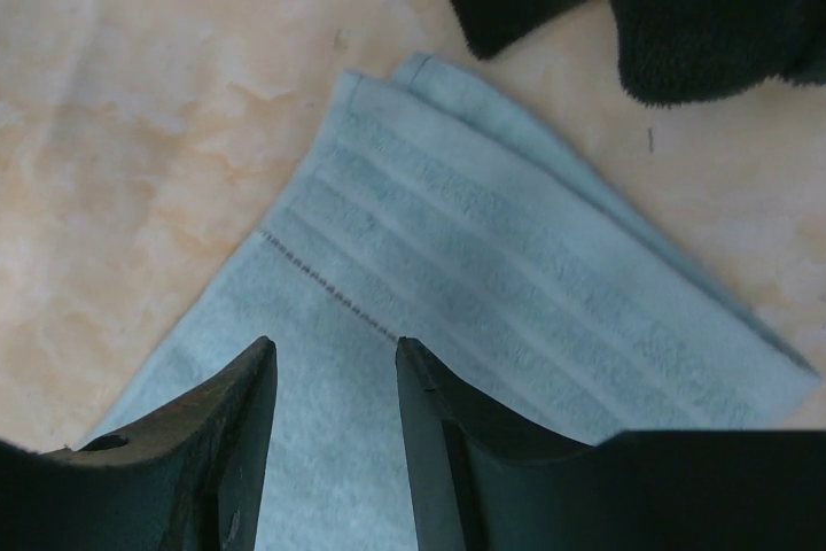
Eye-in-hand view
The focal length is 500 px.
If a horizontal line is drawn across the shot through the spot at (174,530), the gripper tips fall above it.
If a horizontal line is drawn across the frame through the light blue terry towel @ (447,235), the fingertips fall below it.
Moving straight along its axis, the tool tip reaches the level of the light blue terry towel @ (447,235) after 1.4 inches.
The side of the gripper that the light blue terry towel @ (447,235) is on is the right.
